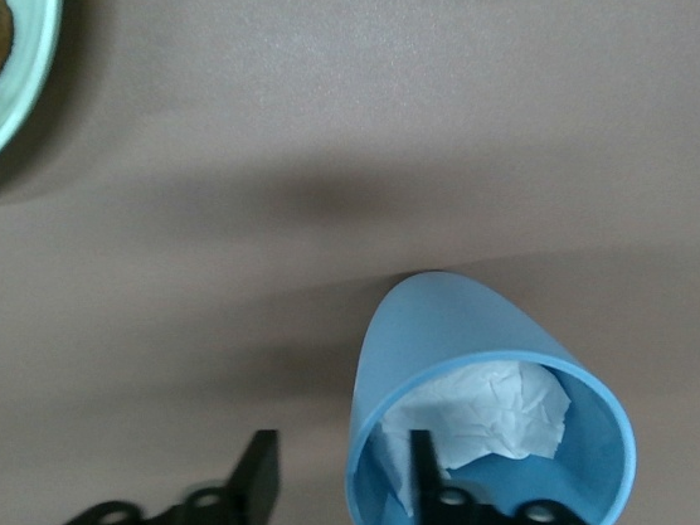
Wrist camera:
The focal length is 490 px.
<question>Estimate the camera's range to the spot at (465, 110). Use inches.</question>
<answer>7.9 inches.</answer>
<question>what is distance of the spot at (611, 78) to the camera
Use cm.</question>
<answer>19.7 centimeters.</answer>
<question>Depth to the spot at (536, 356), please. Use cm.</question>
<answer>11.5 centimeters.</answer>
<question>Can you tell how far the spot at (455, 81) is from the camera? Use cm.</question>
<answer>19.7 centimeters.</answer>
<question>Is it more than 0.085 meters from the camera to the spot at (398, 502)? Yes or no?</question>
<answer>Yes.</answer>
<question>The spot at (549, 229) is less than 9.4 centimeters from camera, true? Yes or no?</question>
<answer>No.</answer>
